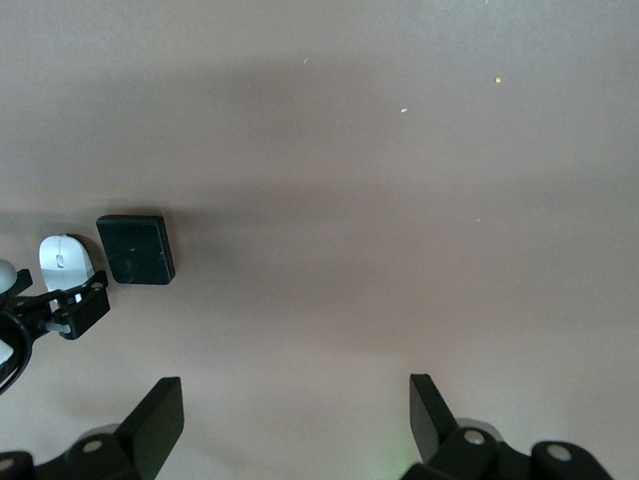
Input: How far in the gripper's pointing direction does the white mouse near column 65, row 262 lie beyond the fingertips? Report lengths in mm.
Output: 288 mm
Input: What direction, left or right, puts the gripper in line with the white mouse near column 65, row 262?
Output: Left
